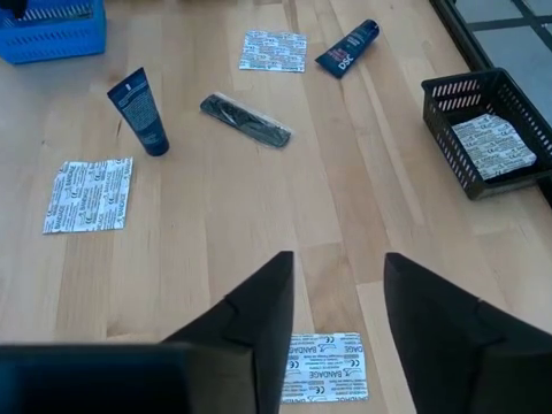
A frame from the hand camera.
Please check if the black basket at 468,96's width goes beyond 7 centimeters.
yes
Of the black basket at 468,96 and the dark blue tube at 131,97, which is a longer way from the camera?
The black basket is further.
